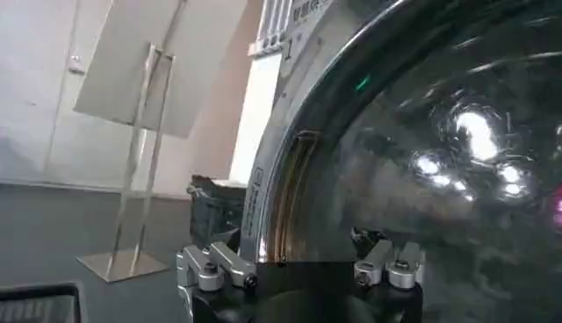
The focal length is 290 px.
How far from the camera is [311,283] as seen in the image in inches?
5.31

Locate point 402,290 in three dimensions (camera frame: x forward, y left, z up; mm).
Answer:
(128, -53, -55)

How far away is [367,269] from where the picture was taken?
0.135 m

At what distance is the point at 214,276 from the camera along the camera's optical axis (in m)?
0.129

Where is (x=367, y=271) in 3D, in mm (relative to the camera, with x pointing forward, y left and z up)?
(132, -38, -48)

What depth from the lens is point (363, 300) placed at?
12.0 cm

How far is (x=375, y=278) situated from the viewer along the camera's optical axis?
133 mm

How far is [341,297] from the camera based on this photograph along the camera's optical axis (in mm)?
121

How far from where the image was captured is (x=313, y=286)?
0.433ft

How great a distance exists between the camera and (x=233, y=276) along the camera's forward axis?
0.447ft

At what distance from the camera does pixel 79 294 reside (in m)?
0.604

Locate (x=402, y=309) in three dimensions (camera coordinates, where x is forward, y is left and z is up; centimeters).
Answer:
(11.7, -4.8, -5.8)
